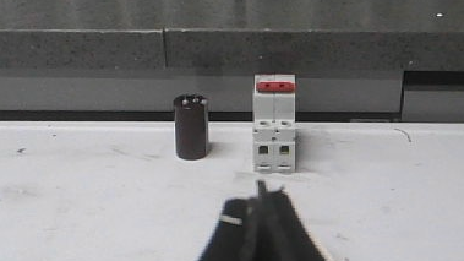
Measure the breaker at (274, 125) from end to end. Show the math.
Physical span ≈ 8.1 cm
Edge pixels: (274, 75), (274, 170)
Apparent span = 170 - 75 = 95 px
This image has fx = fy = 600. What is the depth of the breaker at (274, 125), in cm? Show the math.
Depth = focal length * physical span / apparent span = 600 * 8.1 / 95 = 51.2 cm
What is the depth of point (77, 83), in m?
0.60
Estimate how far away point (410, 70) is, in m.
0.57
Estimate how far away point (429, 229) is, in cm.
43.6
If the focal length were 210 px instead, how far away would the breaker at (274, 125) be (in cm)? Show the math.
Depth = focal length * physical span / apparent span = 210 * 8.1 / 95 = 17.9 cm
